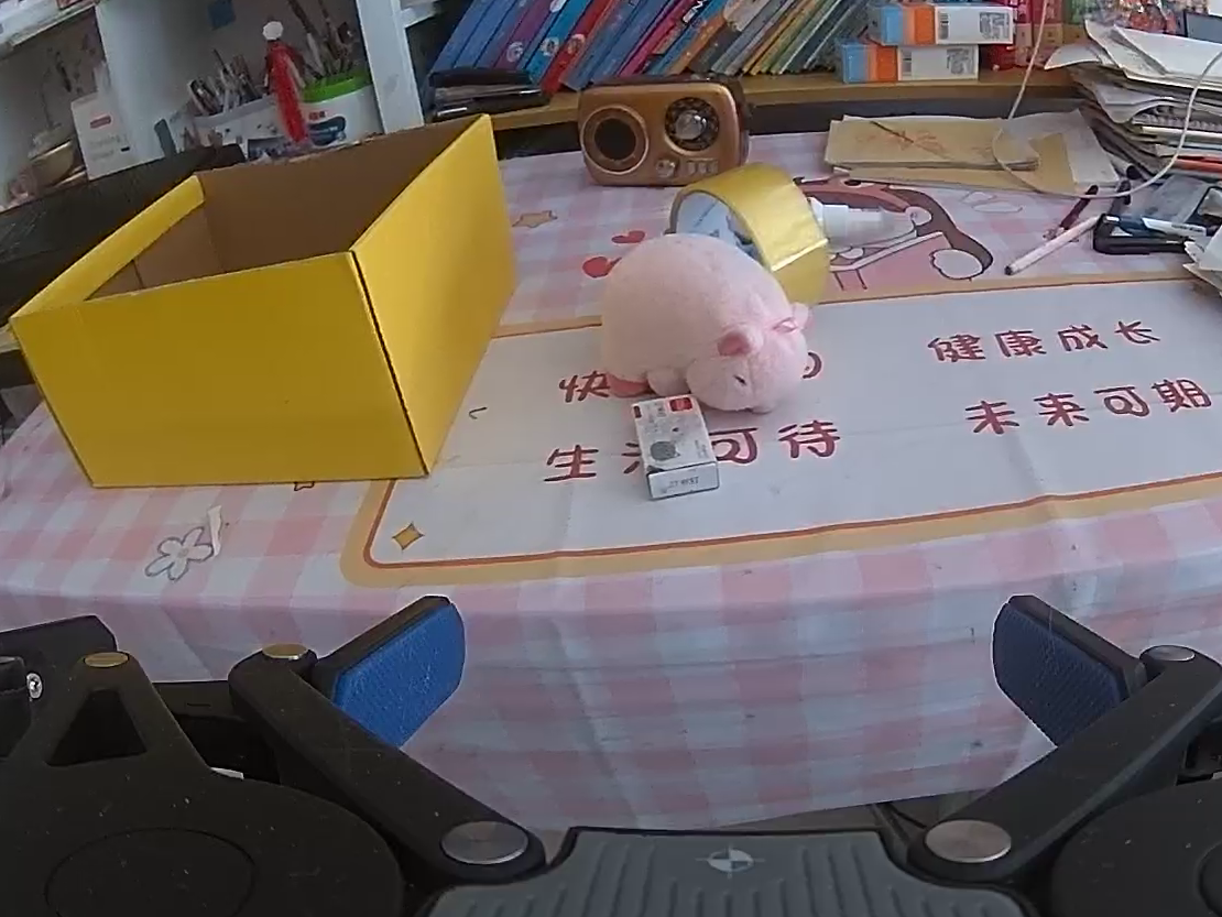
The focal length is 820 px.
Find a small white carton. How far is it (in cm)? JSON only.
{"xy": [676, 447], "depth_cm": 35.4}
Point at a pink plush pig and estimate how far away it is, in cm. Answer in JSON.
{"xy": [704, 323], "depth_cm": 36.3}
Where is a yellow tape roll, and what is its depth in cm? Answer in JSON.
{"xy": [766, 216], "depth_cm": 40.9}
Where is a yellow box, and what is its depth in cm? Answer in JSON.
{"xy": [276, 323], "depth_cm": 32.0}
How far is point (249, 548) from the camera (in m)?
0.339
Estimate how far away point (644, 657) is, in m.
0.311
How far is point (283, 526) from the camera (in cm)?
35.0
